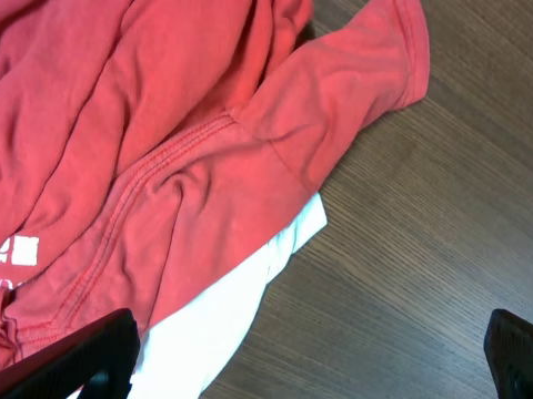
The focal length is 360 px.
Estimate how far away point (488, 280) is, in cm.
26.2
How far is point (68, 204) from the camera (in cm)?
17.6
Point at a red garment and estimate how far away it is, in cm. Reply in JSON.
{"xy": [144, 162], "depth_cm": 18.1}
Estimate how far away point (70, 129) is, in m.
0.170
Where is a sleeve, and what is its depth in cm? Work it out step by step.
Pixel: (352, 77)
Opposite edges: (311, 42), (377, 117)
Apparent span = sqrt((377 - 311)^2 + (117 - 42)^2) = 100 px
Real span ≈ 5.7 cm
Depth = focal length * real span / apparent span = 360 * 5.7 / 100 = 20.5 cm
